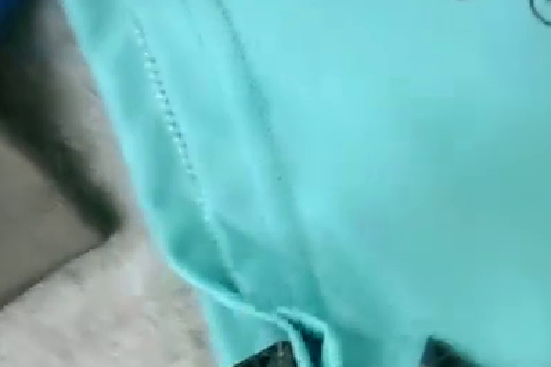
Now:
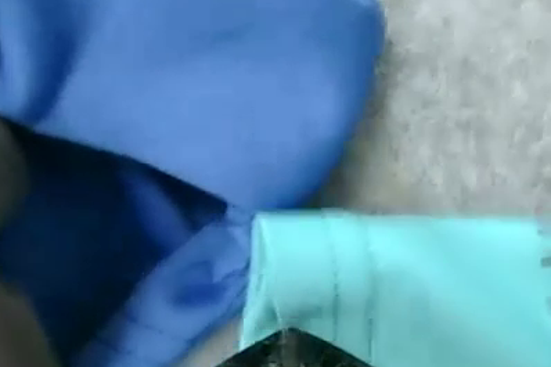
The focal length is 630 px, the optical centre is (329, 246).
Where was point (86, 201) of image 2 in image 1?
out of view
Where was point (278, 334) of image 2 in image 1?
moved
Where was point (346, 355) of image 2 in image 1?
on the gripper
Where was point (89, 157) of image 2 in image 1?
out of view
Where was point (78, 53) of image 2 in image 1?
out of view
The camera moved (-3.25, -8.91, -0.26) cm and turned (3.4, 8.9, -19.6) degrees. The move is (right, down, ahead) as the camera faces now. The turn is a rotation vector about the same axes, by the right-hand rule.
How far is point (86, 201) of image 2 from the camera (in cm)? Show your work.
Match in image 1: out of view, so can't triangulate
Depth ~ 11.8 cm
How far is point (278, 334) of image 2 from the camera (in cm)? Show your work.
Match in image 1: it moved, so can't triangulate
Depth ~ 12.1 cm
